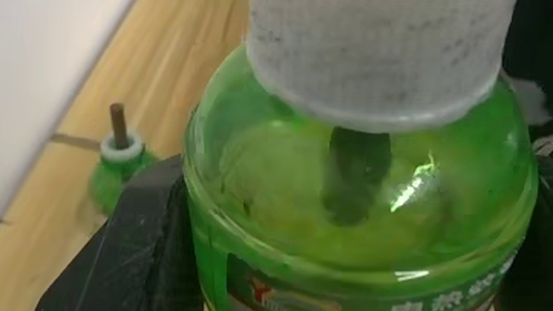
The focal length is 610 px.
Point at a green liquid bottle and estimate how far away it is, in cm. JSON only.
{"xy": [356, 250], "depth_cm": 6.1}
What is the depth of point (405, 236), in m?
0.062
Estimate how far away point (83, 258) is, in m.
0.067
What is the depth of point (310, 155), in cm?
6.2
